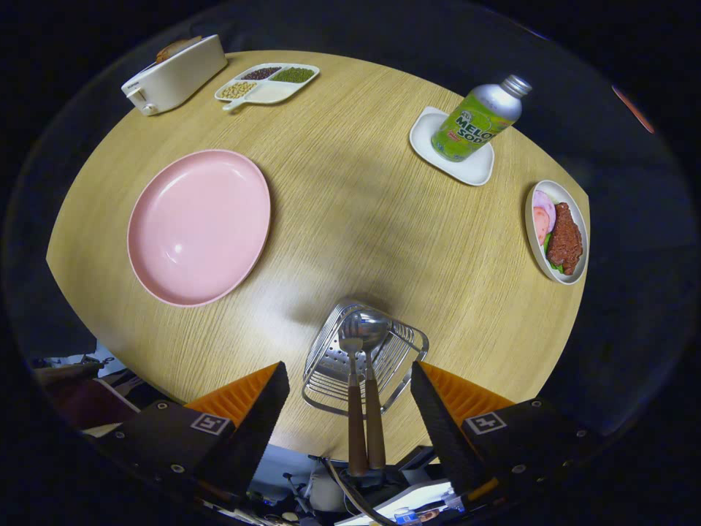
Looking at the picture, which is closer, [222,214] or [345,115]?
[222,214]

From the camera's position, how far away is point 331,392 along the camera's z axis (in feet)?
0.774

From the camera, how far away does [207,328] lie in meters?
0.233

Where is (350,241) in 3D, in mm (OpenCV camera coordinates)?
(0, -27, 261)

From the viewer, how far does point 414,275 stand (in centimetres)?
26.5

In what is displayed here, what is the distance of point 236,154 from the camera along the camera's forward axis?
0.225 meters

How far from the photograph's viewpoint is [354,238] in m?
0.262

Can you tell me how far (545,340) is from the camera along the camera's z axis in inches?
11.15

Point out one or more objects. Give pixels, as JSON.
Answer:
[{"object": "wire holder", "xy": [405, 343]}]

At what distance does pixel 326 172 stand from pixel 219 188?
13.0cm

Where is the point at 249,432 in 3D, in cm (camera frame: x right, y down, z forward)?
(-4.4, 8.2, 7.0)

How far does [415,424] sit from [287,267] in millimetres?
290

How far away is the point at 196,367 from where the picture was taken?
22.6cm

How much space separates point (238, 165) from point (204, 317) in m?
0.206

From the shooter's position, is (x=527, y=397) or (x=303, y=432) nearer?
(x=303, y=432)

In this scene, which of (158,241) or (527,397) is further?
(527,397)

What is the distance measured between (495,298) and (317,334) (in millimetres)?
234

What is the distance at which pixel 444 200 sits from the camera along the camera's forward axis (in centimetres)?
28.2
